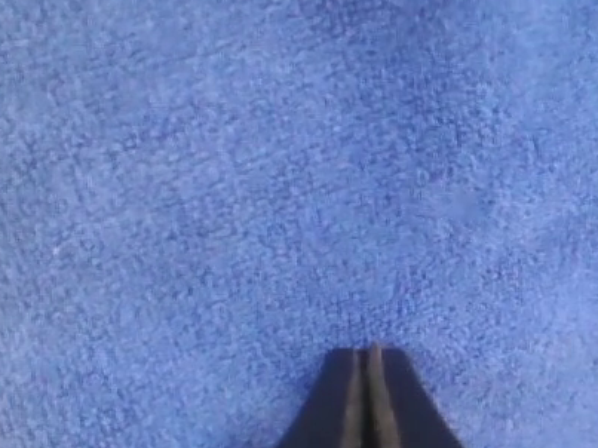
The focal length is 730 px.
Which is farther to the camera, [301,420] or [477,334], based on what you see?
[477,334]

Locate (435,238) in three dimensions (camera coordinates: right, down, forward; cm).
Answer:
(2.2, 0.2, 11.4)

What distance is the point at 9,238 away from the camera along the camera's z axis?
10.4 cm

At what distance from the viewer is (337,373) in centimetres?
10.6

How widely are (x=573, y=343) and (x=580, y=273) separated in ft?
0.04

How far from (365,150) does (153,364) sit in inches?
1.76

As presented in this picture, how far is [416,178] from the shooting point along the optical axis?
0.11 meters

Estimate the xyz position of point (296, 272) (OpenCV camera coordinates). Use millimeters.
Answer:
(0, 7, 112)

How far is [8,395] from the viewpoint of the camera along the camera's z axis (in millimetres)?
108

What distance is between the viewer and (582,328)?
121 millimetres

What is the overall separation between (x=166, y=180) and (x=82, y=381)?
3.2cm

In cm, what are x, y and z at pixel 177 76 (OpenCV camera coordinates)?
(-1.7, -2.0, 10.2)

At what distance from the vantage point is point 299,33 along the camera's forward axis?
0.10m

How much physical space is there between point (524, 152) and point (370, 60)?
29mm

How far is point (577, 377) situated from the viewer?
12.3cm

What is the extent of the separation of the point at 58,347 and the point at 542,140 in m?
0.08

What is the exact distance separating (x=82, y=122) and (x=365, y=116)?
4.0cm

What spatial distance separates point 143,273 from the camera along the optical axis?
10.8 cm

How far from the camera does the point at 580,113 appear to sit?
0.11 meters

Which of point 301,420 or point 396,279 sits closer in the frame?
point 301,420
